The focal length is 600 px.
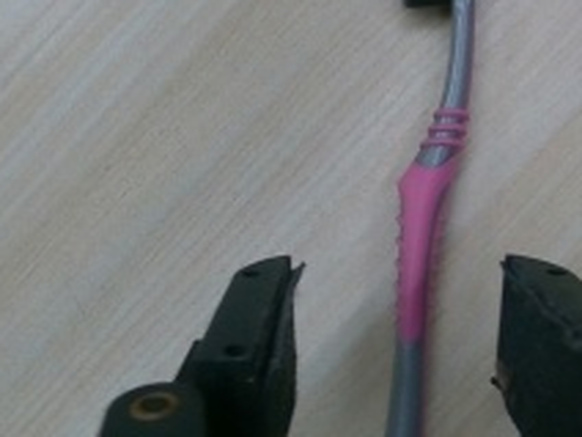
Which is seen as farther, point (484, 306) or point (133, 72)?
point (133, 72)

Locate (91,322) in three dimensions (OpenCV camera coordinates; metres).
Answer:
(-0.049, 0.026, 0.151)

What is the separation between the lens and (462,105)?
13.5cm

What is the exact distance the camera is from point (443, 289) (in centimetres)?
13.0

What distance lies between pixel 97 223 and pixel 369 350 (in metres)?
0.076

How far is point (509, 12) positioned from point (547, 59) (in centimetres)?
1.5

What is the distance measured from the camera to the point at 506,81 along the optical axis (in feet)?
0.447

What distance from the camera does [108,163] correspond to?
0.159 m

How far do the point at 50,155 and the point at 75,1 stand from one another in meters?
0.043

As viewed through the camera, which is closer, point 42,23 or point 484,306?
point 484,306

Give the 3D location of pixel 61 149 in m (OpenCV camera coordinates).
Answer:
(-0.059, -0.018, 0.164)

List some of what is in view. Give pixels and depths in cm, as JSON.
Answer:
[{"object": "toothbrush", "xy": [415, 344], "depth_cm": 12.5}]

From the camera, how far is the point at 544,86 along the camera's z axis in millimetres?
134

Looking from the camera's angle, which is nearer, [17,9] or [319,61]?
[319,61]

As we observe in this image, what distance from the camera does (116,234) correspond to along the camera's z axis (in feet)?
0.506

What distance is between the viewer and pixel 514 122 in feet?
0.439

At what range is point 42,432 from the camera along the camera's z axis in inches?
5.85
